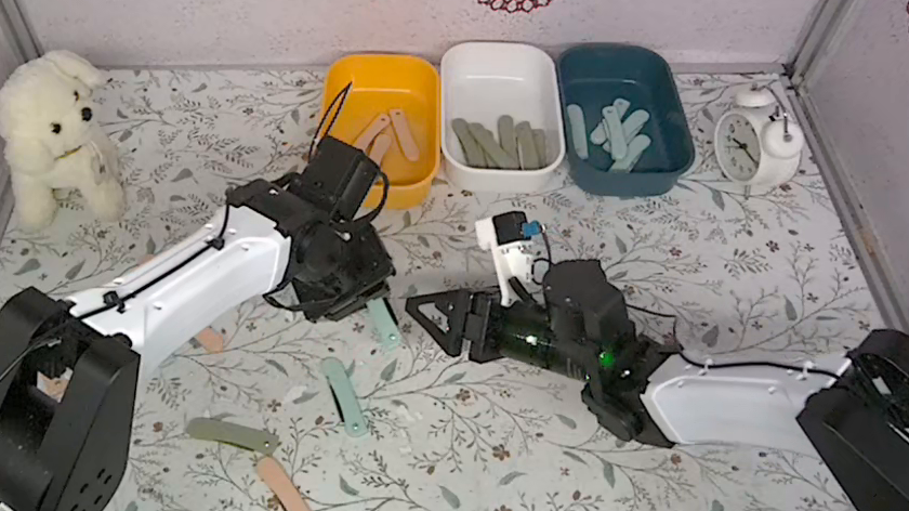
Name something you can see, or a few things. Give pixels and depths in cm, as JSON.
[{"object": "dark teal storage box", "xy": [593, 77], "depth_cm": 119.0}, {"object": "white plush dog toy", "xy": [57, 156], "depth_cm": 96.5}, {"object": "white alarm clock", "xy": [758, 145], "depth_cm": 101.7}, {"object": "white storage box", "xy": [495, 110], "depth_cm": 117.1}]
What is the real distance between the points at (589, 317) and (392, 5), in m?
0.647
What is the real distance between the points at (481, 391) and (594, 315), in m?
0.284
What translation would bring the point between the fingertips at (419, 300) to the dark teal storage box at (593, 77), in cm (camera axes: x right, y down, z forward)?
27.2, -26.6, 33.4
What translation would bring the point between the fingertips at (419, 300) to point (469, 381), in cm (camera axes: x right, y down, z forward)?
6.0, 10.7, 7.1
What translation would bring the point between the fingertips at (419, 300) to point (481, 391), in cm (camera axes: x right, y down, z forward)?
7.3, 11.6, 6.2
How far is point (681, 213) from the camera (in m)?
1.076
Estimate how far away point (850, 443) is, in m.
0.472
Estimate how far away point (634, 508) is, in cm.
83.8
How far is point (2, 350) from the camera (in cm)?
47.8
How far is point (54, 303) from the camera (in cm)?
49.2
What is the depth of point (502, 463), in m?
0.866
